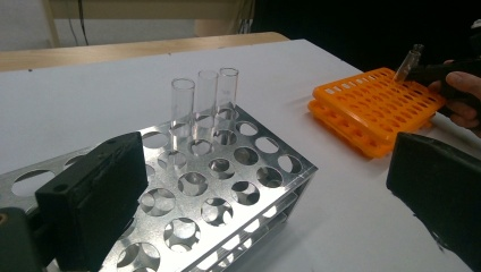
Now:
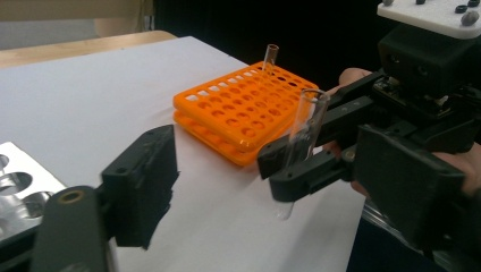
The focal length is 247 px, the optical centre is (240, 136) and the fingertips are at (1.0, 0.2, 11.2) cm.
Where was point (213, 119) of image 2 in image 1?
[352, 111]
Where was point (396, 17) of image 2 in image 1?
out of view
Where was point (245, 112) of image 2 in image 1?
[379, 111]
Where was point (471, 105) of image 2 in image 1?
out of view
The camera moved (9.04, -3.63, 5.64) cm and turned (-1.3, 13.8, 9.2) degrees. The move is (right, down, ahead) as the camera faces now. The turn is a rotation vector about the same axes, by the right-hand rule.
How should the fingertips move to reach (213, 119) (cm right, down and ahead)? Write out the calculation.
In image 1: (352, 111)
Lens distortion: small
Without the rotation = (352, 111) rotated by (1.3, -13.8, -9.2) degrees = (281, 95)
Parallax in x = 281 - 213 = 68 px
Pixels from centre = 281 - 240 = 41 px
Depth = (focal length * move right - pixels from centre * move ahead) / parallax = (247 * 9.04 - 41 * 5.64) / 68 = (2232.88 - 231.24) / 68 = 2001.64 / 68 = 29.4 cm
Right of the camera = (x - centre x) * depth / focal length = (213 - 240) * 29.4 / 247 = -3.2 cm
Down from the camera = (y - centre y) * depth / focal length = (119 - 136) * 29.4 / 247 = -2.0 cm
From the fingertips = (right, down, depth) - fingertips = (-3.2, -2.0, 29.4) - (1.0, 0.2, 11.2) = (-4.2, -2.2, 18.2) cm
Would the fingertips close on that exact spot? no
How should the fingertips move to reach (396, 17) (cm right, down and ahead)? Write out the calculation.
In image 1: out of view, so can't triangulate
Depth by eye ~ 13.2 cm
Right of the camera = (x - centre x) * depth / focal length = (396 - 240) * 13.2 / 247 = 8.3 cm
Down from the camera = (y - centre y) * depth / focal length = (17 - 136) * 13.2 / 247 = -6.4 cm
From the fingertips = (right, down, depth) - fingertips = (8.3, -6.4, 13.2) - (1.0, 0.2, 11.2) = (7.3, -6.6, 2.0) cm
Would the fingertips close on that exact spot? no
